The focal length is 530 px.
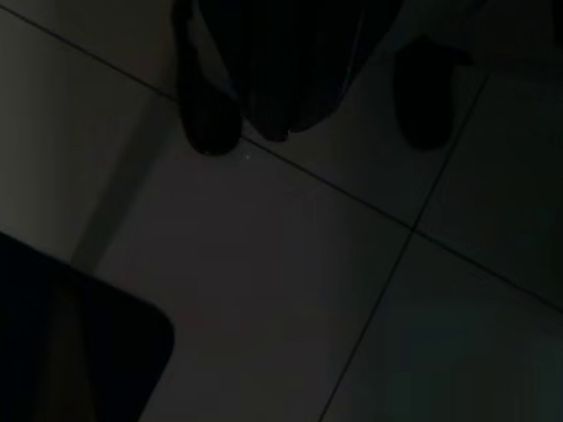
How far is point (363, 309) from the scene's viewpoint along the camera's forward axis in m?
0.675

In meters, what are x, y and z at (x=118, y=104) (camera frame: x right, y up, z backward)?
(-0.191, 0.126, -0.607)

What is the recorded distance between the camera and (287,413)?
0.666 m

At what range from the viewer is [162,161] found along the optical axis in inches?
24.35

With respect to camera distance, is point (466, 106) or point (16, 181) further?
point (466, 106)

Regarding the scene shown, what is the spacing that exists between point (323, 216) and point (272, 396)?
0.756 ft

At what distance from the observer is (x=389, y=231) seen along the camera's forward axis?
0.676 metres

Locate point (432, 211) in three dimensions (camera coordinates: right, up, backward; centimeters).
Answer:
(19.1, -0.1, -68.5)

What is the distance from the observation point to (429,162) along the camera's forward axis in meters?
0.682

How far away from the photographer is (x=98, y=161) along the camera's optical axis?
23.84 inches

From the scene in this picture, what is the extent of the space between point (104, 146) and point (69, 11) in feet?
0.540

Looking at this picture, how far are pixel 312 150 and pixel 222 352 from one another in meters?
0.270

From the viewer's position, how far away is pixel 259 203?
2.109ft

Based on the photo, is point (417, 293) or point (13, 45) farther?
point (417, 293)

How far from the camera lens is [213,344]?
64.3 cm

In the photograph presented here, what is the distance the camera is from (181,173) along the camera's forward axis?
2.044 feet

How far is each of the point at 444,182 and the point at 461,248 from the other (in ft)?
0.290

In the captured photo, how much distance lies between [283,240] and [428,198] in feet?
0.633

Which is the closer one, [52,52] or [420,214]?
[52,52]

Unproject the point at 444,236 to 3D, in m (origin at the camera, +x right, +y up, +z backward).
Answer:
(0.207, -0.033, -0.690)

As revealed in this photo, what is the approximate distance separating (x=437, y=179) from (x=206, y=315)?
0.335 meters
